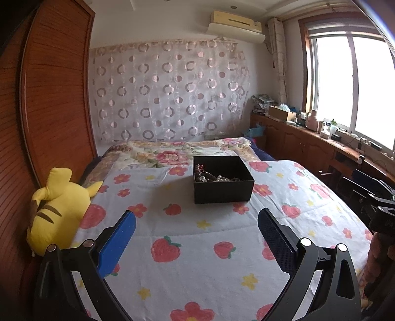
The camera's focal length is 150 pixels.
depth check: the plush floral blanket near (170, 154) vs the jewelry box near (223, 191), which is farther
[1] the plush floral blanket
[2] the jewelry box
1
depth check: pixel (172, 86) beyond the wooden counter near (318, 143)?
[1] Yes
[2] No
1
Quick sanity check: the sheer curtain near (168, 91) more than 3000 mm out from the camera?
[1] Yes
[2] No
2
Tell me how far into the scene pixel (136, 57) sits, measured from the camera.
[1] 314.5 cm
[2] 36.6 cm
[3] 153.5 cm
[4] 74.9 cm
3
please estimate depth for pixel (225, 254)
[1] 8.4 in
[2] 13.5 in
1
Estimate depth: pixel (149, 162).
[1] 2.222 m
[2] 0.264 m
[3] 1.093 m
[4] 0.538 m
3
